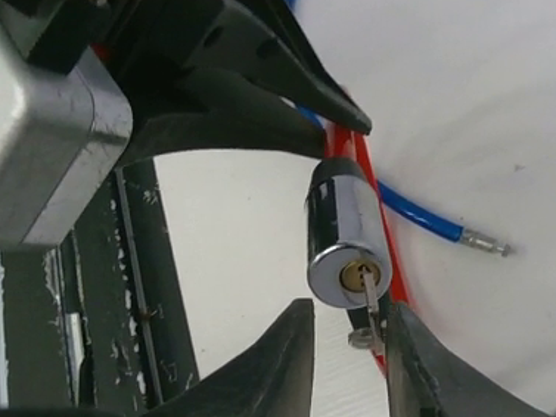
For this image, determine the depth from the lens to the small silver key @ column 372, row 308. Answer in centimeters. 16.6cm.
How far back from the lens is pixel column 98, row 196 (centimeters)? 53.1cm.
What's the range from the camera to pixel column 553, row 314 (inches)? 13.1in.
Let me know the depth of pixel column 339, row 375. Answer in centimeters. 37.6cm.
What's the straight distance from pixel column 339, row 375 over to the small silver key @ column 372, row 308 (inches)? 8.9in.
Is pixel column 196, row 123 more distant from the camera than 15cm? Yes.
